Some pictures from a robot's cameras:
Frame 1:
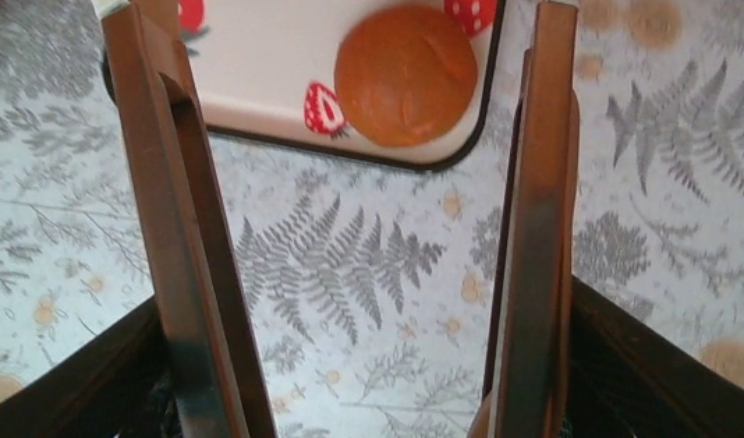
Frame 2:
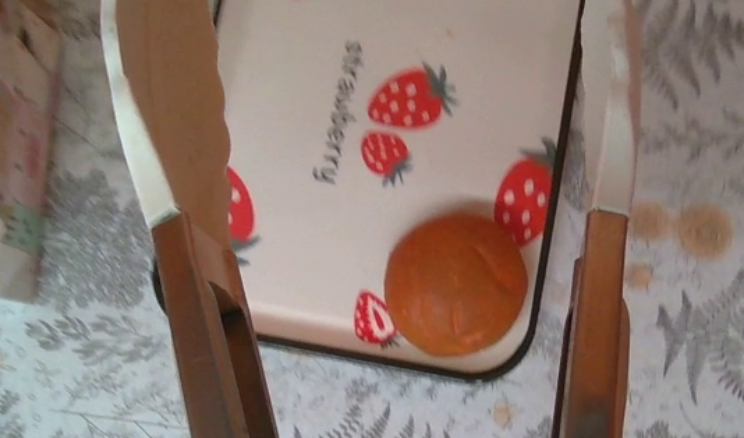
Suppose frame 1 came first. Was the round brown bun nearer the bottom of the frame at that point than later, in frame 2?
no

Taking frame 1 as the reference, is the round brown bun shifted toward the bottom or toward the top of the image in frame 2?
toward the bottom

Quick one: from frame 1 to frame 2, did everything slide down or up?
down

